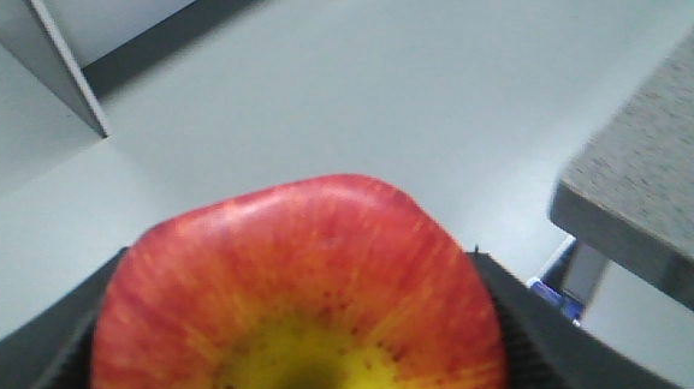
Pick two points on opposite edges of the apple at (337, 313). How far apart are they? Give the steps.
Actual size ~ 5.7 cm
Opposite edges: (100, 313), (494, 313)
Apparent size = 494 - 100 = 394 px
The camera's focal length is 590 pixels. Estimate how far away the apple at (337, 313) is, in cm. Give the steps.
Depth = focal length * actual size / apparent size = 590 * 5.7 / 394 = 8.5 cm
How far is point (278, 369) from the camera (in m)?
0.084
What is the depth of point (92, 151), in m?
1.582
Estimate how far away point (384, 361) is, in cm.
8.3
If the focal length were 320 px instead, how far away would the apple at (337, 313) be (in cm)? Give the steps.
Depth = focal length * actual size / apparent size = 320 * 5.7 / 394 = 4.6 cm
